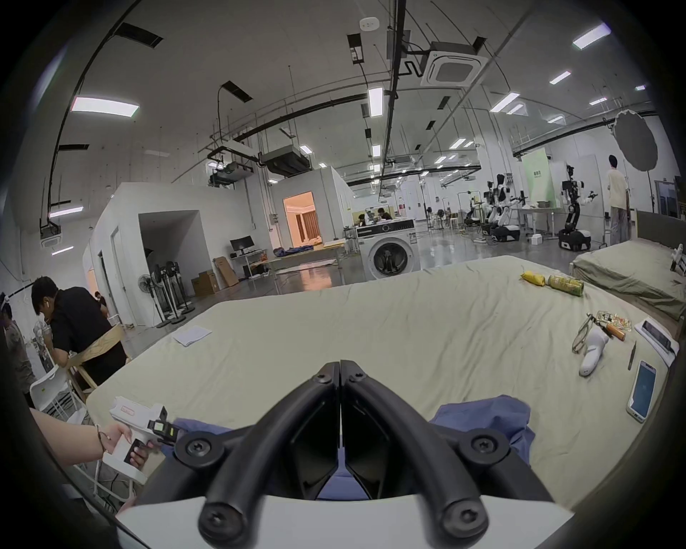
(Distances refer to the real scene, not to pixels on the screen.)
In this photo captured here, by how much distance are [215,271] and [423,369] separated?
587.9 centimetres

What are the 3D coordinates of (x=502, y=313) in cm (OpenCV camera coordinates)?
(47.9, 11.6, 48.3)

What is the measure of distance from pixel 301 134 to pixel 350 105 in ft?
7.921

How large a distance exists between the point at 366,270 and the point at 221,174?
582.0 centimetres

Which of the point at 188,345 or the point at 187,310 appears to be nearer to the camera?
the point at 188,345

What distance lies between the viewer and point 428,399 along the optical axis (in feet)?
1.025

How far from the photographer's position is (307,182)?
6630 millimetres

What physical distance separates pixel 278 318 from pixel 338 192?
6.728 meters

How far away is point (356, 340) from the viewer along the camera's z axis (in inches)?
22.43

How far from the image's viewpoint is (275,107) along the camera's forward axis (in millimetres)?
4832

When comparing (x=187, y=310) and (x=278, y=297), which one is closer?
(x=278, y=297)

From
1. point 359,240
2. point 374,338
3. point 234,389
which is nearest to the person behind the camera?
point 234,389

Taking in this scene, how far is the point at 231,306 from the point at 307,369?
3.012 feet

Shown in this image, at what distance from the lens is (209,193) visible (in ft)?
16.060

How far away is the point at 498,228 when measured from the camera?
12.043 ft

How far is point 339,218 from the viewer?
6.815m

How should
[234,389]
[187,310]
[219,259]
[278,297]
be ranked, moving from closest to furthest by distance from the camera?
[234,389] → [278,297] → [187,310] → [219,259]

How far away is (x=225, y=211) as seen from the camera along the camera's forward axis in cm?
552.5

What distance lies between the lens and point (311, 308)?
0.892 meters

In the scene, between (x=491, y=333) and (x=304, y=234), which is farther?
(x=304, y=234)

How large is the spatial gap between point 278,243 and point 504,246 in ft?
22.113

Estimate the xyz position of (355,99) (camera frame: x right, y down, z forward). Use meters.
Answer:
(0.263, -3.913, 3.424)

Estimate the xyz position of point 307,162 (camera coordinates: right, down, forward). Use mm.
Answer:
(-1230, -3824, 6193)
